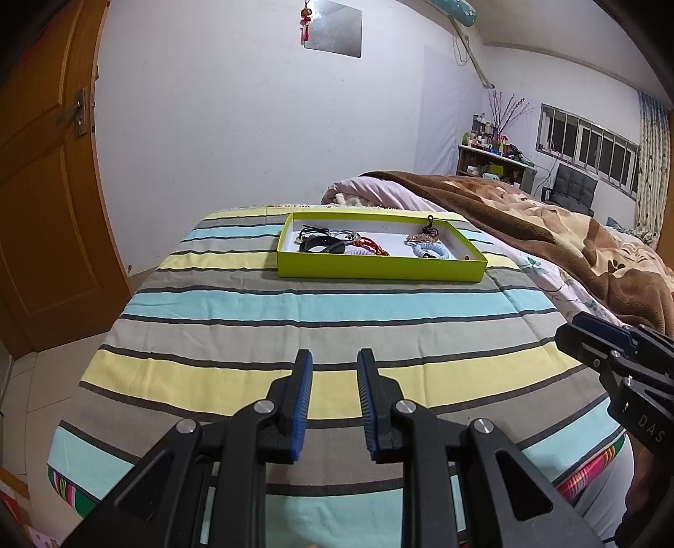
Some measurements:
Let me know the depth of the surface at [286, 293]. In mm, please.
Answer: about 285 mm
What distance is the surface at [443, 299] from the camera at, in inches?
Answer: about 11.4 in
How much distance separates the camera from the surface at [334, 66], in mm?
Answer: about 1070 mm
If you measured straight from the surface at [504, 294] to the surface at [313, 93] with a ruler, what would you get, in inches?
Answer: about 55.0 in
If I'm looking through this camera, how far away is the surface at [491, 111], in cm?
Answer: about 183.6 cm
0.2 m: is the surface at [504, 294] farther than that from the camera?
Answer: yep
